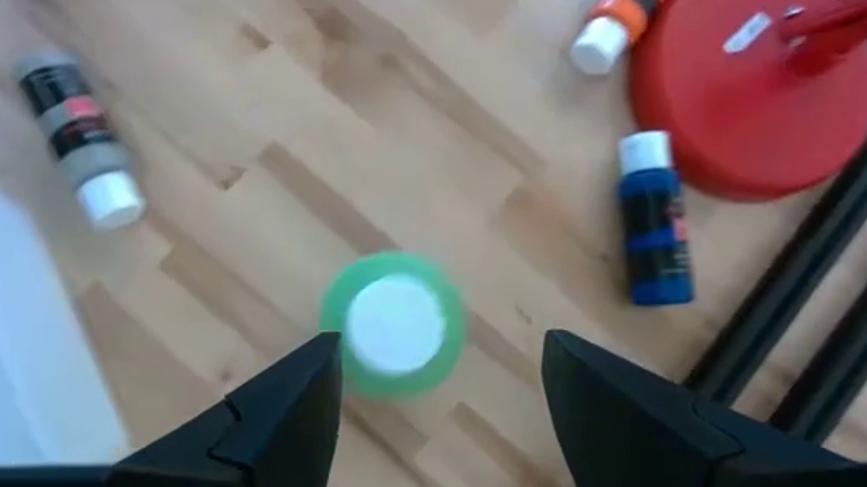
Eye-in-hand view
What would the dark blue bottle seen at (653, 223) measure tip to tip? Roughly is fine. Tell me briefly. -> 0.10 m.
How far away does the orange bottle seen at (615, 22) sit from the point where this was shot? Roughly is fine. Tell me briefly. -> Around 0.31 m.
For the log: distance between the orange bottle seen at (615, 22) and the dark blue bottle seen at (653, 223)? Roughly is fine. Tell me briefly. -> Around 0.12 m.
